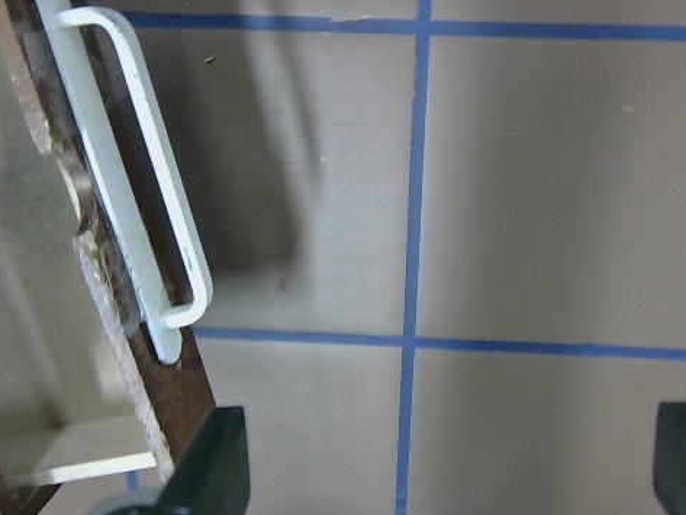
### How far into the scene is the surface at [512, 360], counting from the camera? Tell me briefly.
52.1 centimetres.

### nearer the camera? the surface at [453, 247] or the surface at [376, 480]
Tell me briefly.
Going with the surface at [453, 247].

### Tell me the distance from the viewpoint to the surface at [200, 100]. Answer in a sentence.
I'd say 48.4 centimetres.

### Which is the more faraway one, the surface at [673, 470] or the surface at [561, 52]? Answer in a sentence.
I'd go with the surface at [561, 52].

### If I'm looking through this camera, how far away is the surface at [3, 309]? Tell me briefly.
About 44.0 centimetres from the camera.

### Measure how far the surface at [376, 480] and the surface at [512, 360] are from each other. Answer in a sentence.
I'd say 16.0 centimetres.

